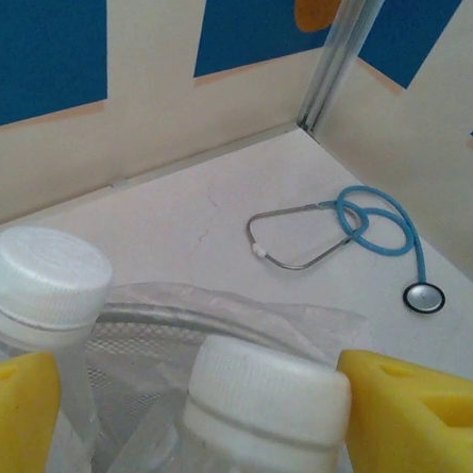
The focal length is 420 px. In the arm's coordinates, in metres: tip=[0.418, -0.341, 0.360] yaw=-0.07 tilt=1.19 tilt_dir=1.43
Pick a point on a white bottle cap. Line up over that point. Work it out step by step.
White bottle cap: pixel (272, 408)
Spot straight below the gripper: (196, 372)
Error right in the picture ≈ 0.013 m
Error up in the picture ≈ -0.010 m
Picture right, in the arm's axes = (cos(yaw), sin(yaw)) = (cos(-0.07), sin(-0.07)) = (0.998, -0.070)
Picture up, in the arm's axes = (-sin(yaw), cos(yaw)) = (0.070, 0.998)
Move = error right × picture right + error up × picture up = 0.013 × (0.998, -0.070) + (-0.010) × (0.070, 0.998) = (0.012, -0.011) m
Target = tip + move = (0.418, -0.341) + (0.012, -0.011) = (0.430, -0.352) m
Length of the move = √(0.012² + (-0.011)²) = 0.016 m
Lined up to begin with (within 0.02 m)? 0.016 < 0.02, so yes
